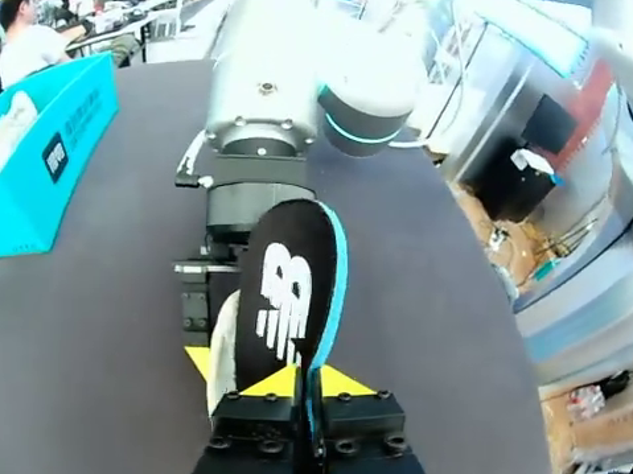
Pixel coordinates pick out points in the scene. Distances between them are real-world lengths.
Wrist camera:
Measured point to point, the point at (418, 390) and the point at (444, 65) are 108.4 in apart.
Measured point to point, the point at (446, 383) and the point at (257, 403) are 10.7 in apart.
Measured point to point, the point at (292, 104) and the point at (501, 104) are 67.5 in apart.
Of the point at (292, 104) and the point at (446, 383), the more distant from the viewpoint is the point at (446, 383).
